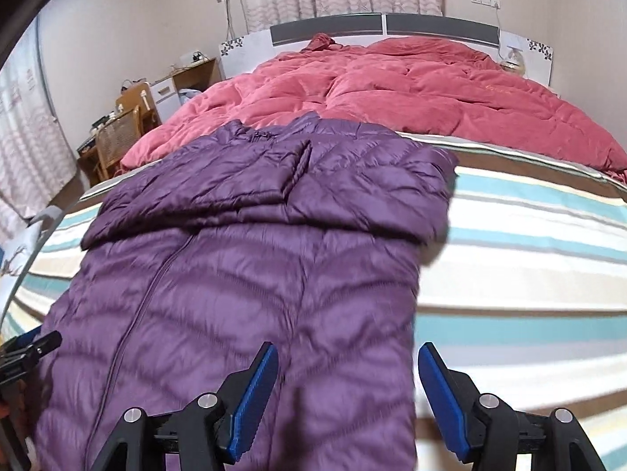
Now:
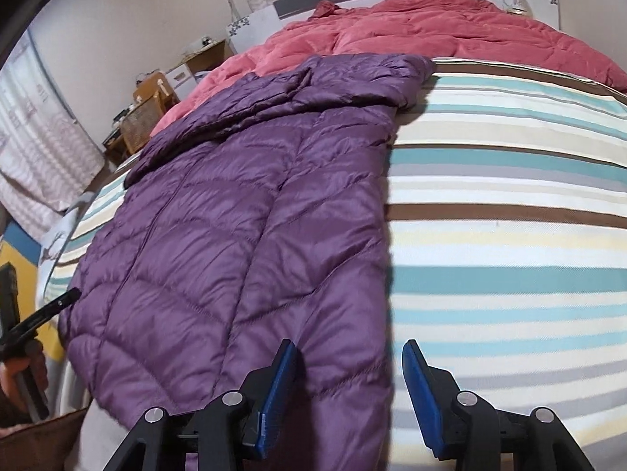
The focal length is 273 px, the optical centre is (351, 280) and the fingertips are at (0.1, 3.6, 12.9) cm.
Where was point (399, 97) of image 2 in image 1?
[428, 232]
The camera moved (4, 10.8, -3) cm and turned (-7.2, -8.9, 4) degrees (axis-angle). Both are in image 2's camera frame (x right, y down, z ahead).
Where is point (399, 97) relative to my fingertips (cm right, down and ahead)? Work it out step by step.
In image 1: (428, 232)
Lens distortion: too large to triangulate
Depth ≈ 21.4 cm
Right of the camera ≈ 4.6 cm
Down from the camera ≈ -17.3 cm
From the fingertips = (right, down, depth) - fingertips = (4.6, -17.3, 21.4) - (0.1, 3.6, 12.9) = (4.5, -20.9, 8.5) cm
Between the fingers? no
